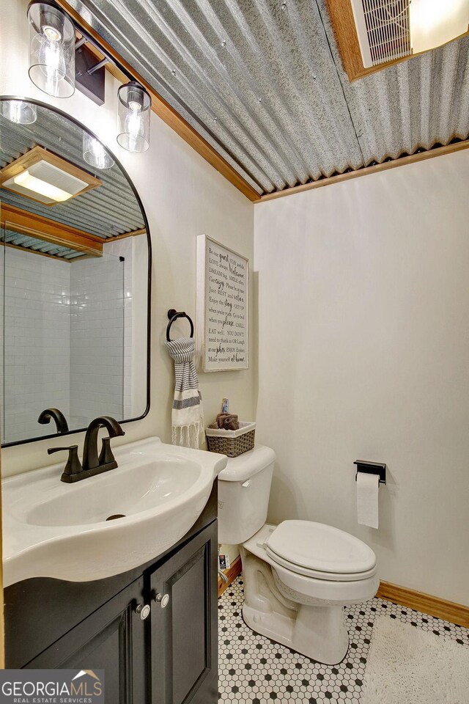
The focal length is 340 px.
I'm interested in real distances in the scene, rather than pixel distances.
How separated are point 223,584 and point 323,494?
2.38 feet

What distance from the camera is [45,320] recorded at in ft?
3.25

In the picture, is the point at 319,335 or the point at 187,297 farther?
the point at 319,335

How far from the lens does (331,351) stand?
1.96 meters

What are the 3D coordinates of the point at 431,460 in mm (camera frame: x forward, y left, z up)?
(1719, -991, -548)

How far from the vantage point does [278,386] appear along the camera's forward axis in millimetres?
2121

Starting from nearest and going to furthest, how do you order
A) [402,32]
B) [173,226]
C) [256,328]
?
1. [402,32]
2. [173,226]
3. [256,328]

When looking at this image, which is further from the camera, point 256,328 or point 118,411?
point 256,328

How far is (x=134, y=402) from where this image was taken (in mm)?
1282

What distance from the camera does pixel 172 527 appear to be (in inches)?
30.8

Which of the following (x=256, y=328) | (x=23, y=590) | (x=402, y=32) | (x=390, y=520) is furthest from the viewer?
(x=256, y=328)

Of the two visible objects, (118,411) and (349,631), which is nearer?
(118,411)

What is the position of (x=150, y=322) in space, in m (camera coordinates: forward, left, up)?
(1.36, 0.33, 0.12)

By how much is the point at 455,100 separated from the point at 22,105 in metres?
1.60

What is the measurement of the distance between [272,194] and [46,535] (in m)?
2.10

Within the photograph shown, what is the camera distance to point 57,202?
3.37ft

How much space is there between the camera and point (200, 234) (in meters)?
1.69

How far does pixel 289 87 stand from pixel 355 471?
1.83m

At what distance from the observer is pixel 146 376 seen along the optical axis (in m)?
1.33

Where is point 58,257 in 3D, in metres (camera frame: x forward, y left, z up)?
(1.04, 0.53, 0.29)

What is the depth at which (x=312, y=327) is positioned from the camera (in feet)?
6.63

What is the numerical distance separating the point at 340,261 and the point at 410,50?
95 cm

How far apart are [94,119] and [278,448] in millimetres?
1831
